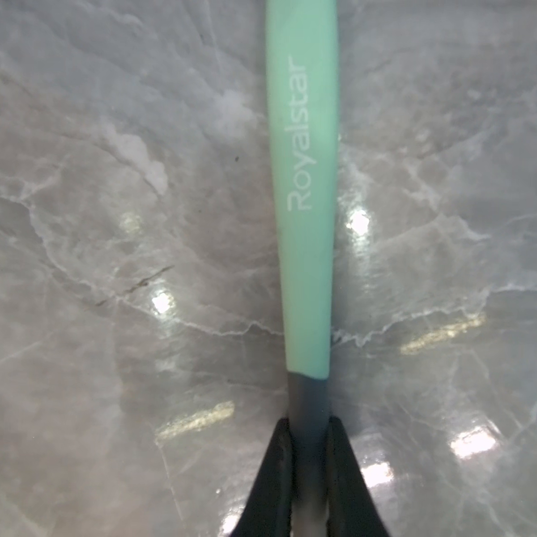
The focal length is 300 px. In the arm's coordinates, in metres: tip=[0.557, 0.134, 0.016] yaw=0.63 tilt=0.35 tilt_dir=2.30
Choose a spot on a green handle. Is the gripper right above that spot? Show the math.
Green handle: pixel (302, 45)
Going straight down, the gripper lands at: (311, 434)
Offset right in the image ~ -0.003 m
Offset up in the image ~ 0.098 m
Image right, in the arm's axes = (cos(yaw), sin(yaw)) = (cos(0.63), sin(0.63)) = (0.808, 0.589)
Image up, in the arm's axes = (-sin(yaw), cos(yaw)) = (-0.589, 0.808)
Move = offset right * image right + offset up * image up = -0.003 * (0.808, 0.589) + 0.098 * (-0.589, 0.808) = (-0.060, 0.077) m
New position = tip + move = (0.557, 0.134) + (-0.060, 0.077) = (0.497, 0.211) m
Length of the move = sqrt((-0.060)**2 + 0.077**2) = 0.098 m
Lined up (within 0.02 m)? 0.098 >= 0.02, so no
